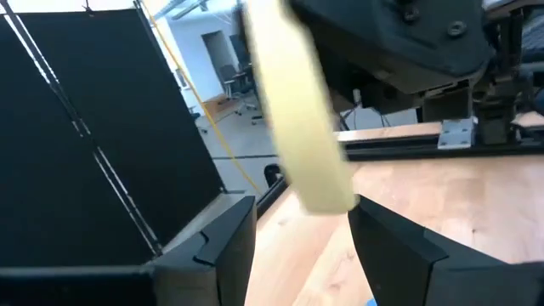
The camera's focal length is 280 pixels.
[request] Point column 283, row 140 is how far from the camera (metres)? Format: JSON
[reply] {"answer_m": 0.084}
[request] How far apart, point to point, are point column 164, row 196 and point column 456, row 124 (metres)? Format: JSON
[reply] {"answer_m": 1.931}
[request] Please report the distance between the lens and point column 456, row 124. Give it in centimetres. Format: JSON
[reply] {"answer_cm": 52.3}
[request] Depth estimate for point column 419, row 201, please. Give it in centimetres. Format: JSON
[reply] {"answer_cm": 40.8}
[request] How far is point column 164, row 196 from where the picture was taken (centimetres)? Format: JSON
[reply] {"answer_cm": 202.4}
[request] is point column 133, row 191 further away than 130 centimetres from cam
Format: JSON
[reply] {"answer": true}
